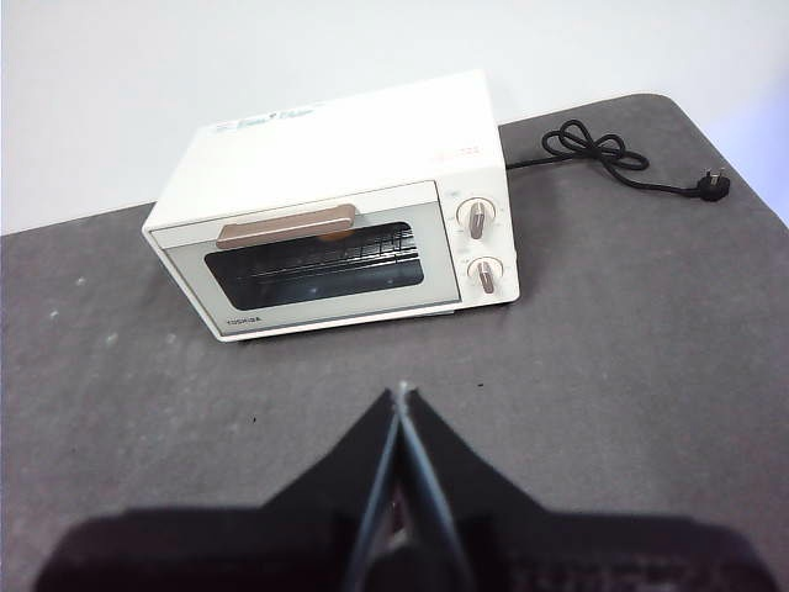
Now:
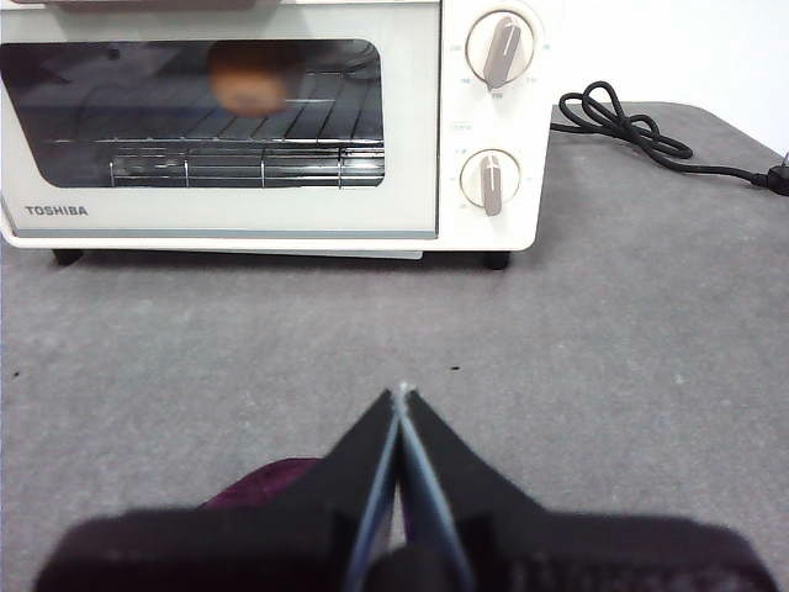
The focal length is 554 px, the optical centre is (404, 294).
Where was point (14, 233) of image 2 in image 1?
[221, 335]
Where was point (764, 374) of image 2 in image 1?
[655, 365]
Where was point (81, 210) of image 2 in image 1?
[257, 318]
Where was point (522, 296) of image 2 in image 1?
[518, 326]
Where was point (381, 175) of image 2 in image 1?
[422, 276]
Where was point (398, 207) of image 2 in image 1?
[435, 290]
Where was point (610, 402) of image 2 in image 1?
[565, 396]
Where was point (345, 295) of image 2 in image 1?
[413, 341]
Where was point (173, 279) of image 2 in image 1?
[312, 344]
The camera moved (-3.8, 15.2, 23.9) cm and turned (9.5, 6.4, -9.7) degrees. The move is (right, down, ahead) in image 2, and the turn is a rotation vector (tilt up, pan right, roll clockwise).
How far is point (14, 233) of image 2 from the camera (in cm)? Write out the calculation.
Same point in image 1: (221, 335)
Lens distortion: small
Without the rotation = (221, 335) rotated by (-9.5, -6.4, 9.7) degrees = (132, 394)
Shift in y = 394 − 233 = 161 px
Pixels from centre = 394 − 294 = 100 px
Depth = (focal length × move down − pixels from centre × move ahead) / shift = (554 × 15.2 − 100 × 23.9) / 161 = (8420.8 − 2390) / 161 = 6030.8 / 161 = 37.5 cm
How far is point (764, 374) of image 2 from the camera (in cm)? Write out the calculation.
Same point in image 1: (655, 365)
Lens distortion: small
Without the rotation = (655, 365) rotated by (-9.5, -6.4, 9.7) degrees = (569, 493)
Shift in x = 569 − 764 = -195 px
Pixels from centre = 569 − 404 = 165 px
Depth = (focal length × move right − pixels from centre × move ahead) / shift = (554 × (-3.8) − 165 × 23.9) / (-195) = (-2105.2 − 3943.5) / (-195) = -6048.7 / (-195) = 31.0 cm
